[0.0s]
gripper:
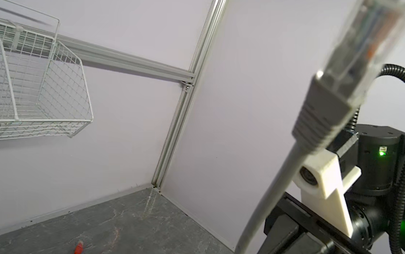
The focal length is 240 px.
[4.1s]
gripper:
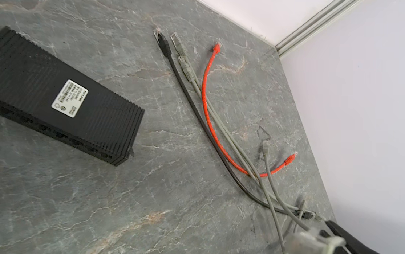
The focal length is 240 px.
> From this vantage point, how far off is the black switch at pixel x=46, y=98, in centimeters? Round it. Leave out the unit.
25
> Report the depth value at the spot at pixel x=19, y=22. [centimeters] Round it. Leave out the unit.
30
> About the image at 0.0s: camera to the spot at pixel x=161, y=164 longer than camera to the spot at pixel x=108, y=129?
Yes
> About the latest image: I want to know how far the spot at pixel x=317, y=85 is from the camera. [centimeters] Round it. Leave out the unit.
74
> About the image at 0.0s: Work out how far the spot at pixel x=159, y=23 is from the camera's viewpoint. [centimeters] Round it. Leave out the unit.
69
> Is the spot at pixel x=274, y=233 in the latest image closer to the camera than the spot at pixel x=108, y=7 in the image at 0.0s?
Yes
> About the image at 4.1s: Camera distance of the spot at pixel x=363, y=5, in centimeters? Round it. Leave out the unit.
66
